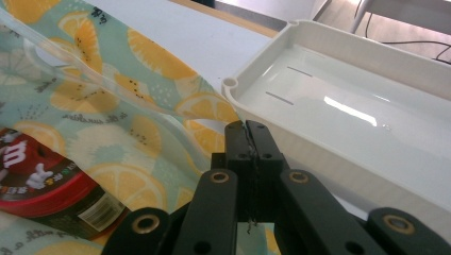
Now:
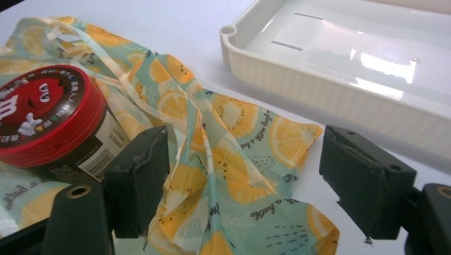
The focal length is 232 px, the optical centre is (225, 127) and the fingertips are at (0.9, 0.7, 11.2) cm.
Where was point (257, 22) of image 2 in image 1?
[256, 73]
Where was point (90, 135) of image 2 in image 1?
[94, 188]
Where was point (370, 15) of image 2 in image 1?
[352, 78]
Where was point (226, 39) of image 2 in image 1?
[227, 92]
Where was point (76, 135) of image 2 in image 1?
[83, 188]
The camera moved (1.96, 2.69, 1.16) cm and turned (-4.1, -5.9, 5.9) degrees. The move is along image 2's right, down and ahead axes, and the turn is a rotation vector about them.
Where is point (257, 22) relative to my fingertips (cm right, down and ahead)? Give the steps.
Match in image 1: (256, 73)
Lens distortion: small
With the camera's turn undone = (256, 73) rotated by (4.1, 5.9, -5.9) degrees = (275, 50)
Disparity in y = 50 - 22 = 28 px
Pixels from centre = 50 - 127 = -77 px
Depth = (focal length * move down - pixels from centre * move ahead) / disparity = (232 * 2.69 - (-77) * 1.16) / 28 = (624.08 - (-89.32)) / 28 = 713.4 / 28 = 25.5 cm
Right of the camera = (x - centre x) * depth / focal length = (257 - 225) * 25.5 / 232 = 3.5 cm
Down from the camera = (y - centre y) * depth / focal length = (22 - 127) * 25.5 / 232 = -11.5 cm
From the fingertips = (right, down, depth) - fingertips = (3.5, -11.5, 25.5) - (0.9, 0.7, 11.2) = (2.6, -12.2, 14.3) cm
Between the fingers? no
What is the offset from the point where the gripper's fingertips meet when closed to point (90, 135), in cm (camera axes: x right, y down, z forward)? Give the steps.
Match in image 1: (94, 188)
Lens distortion: small
With the camera's turn undone = (94, 188) rotated by (4.1, 5.9, -5.9) degrees = (131, 179)
Disparity in y = 179 - 135 = 44 px
Pixels from centre = 179 - 127 = 52 px
Depth = (focal length * move down - pixels from centre * move ahead) / disparity = (232 * 2.69 - 52 * 1.16) / 44 = (624.08 - 60.32) / 44 = 563.76 / 44 = 12.8 cm
Right of the camera = (x - centre x) * depth / focal length = (90 - 225) * 12.8 / 232 = -7.4 cm
Down from the camera = (y - centre y) * depth / focal length = (135 - 127) * 12.8 / 232 = 0.4 cm
From the fingertips = (right, down, depth) - fingertips = (-7.4, 0.4, 12.8) - (0.9, 0.7, 11.2) = (-8.3, -0.3, 1.6) cm
Between the fingers? no
